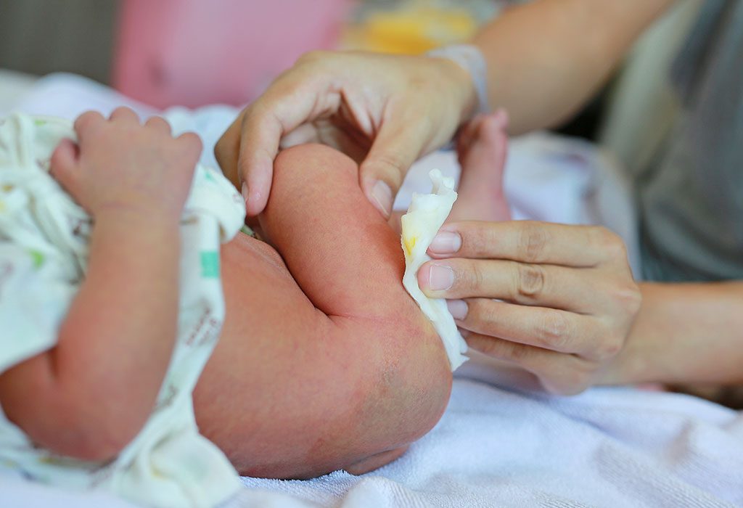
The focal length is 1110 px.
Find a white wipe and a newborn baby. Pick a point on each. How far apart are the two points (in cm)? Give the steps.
White wipe: at (416, 255), depth ~ 48.8 cm
Newborn baby: at (331, 321), depth ~ 48.7 cm
Offset in the image plane ~ 4.7 cm
Depth offset = 48.8 - 48.7 = 0.1 cm
Total distance = sqrt(offset in the image plane**2 + depth offset**2) = sqrt(4.7**2 + 0.1**2) = 4.7 cm
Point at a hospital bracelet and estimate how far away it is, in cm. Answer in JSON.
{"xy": [469, 65], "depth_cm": 66.1}
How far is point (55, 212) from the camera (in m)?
0.43
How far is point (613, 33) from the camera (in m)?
0.72
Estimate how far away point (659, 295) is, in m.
0.59
